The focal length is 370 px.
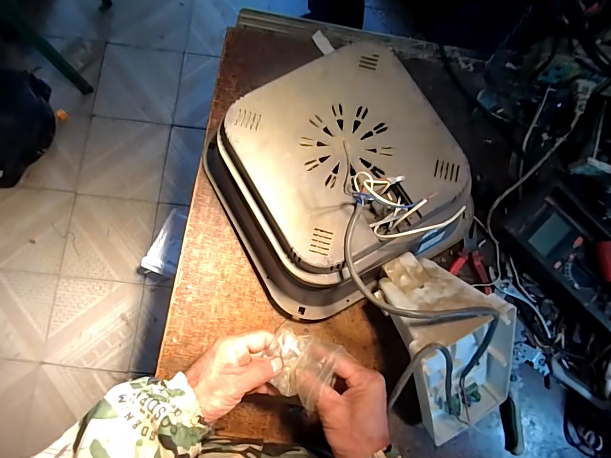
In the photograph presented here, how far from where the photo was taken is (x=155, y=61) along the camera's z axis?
53.85 inches

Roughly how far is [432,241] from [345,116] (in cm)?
20.4

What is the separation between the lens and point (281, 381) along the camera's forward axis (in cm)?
39.6

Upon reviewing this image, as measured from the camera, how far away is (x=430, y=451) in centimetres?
50.0

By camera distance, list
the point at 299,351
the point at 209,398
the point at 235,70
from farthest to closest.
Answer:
the point at 235,70, the point at 299,351, the point at 209,398

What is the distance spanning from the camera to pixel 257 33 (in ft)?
1.850

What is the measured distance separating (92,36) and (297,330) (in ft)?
4.862

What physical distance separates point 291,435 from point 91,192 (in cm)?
113.4

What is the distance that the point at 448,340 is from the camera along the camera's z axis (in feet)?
1.170

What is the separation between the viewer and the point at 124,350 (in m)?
1.225

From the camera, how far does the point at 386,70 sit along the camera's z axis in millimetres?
430

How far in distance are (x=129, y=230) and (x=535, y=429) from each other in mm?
1253

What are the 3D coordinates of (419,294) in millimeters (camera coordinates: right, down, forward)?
(131, 75, 414)

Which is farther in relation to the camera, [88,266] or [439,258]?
[88,266]

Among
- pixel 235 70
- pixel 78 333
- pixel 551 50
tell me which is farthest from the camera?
pixel 78 333

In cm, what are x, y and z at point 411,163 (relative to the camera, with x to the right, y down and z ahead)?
(12.0, -7.4, 40.7)

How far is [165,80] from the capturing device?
4.471 feet

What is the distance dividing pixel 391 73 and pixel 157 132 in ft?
3.690

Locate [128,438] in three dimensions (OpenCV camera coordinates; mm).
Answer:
(-152, 180, 319)

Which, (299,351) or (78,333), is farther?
(78,333)

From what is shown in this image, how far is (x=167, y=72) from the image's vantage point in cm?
137.0

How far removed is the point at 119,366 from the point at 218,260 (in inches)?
36.52

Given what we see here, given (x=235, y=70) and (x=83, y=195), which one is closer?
(x=235, y=70)
